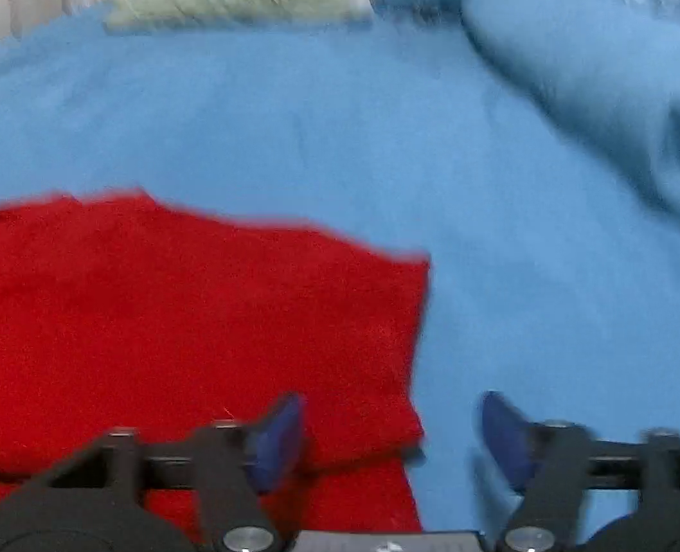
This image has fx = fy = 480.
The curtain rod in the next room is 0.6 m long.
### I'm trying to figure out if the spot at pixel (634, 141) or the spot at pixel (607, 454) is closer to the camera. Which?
The spot at pixel (607, 454)

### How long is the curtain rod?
The curtain rod is 0.6 m long.

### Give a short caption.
Gripper over folded red fabric

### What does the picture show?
A two-fingered gripper with blue pads is positioned above a folded red cloth lying on a blue fabric surface.

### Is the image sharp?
No, it's rather blurry

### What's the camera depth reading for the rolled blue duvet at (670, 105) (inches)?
Around 12.4 in

